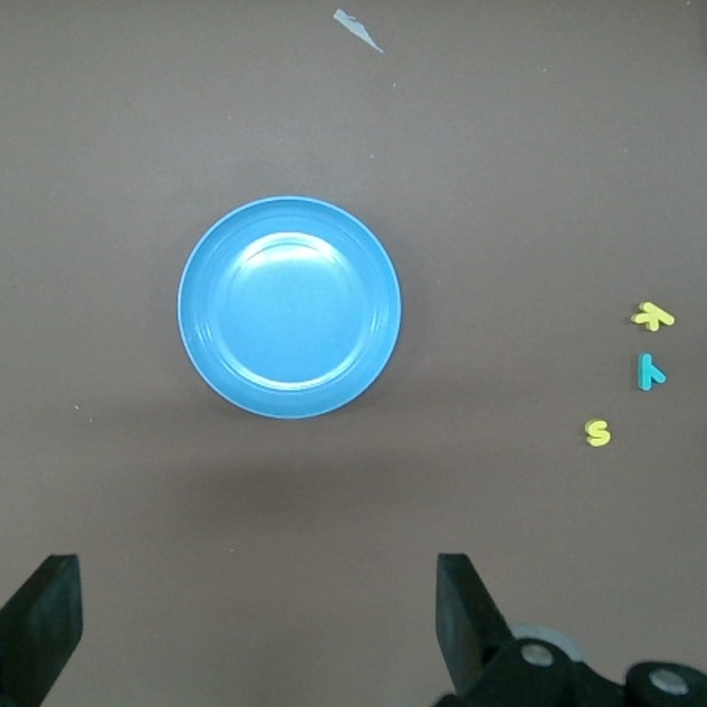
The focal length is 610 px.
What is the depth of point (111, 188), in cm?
54.8
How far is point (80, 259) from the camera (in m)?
0.555
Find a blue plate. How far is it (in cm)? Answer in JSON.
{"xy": [287, 289], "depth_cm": 55.0}
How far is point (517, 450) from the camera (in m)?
0.574
